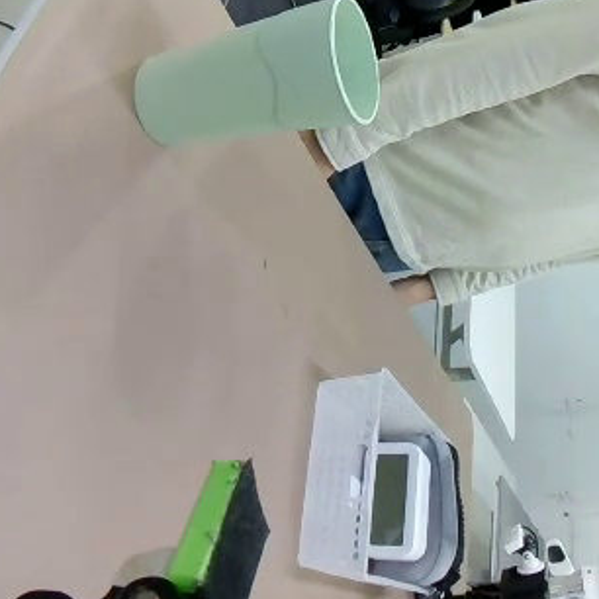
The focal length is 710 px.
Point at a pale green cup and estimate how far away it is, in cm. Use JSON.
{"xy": [300, 69], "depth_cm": 42.3}
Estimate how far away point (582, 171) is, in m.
0.88
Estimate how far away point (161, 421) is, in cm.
47.6
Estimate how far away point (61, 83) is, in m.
0.41
